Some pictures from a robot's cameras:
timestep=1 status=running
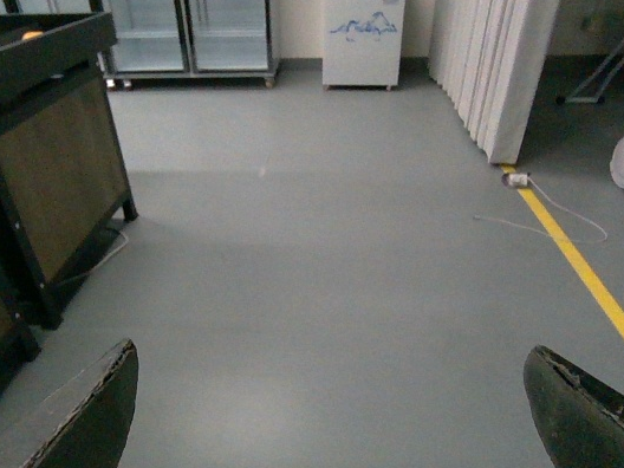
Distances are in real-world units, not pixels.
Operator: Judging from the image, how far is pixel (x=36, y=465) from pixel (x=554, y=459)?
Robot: 9.0 cm
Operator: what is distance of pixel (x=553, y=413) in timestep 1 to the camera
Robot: The depth is 9.0 cm.
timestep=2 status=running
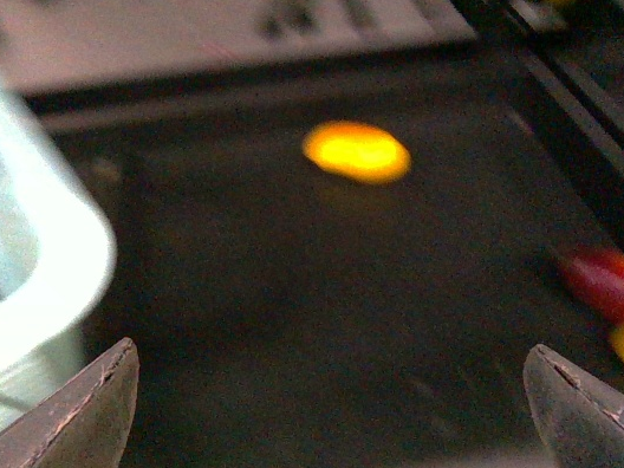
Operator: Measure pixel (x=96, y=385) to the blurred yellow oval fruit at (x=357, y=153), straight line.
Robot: Close to 59.9 cm.
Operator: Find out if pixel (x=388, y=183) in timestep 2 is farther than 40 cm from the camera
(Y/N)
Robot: Y
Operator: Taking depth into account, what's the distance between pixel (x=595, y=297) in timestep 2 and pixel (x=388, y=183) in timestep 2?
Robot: I get 28.0 cm.
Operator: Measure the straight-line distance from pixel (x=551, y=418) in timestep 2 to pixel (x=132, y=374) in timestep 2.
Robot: That's roughly 8.4 cm.
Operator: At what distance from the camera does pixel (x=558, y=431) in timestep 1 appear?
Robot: Somewhere near 8.9 cm.
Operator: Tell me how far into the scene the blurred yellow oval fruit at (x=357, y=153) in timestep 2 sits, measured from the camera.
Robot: About 65.4 cm.
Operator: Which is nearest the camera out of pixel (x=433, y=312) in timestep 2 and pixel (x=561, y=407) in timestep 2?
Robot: That would be pixel (x=561, y=407) in timestep 2.
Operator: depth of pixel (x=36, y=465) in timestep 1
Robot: The depth is 6.3 cm.
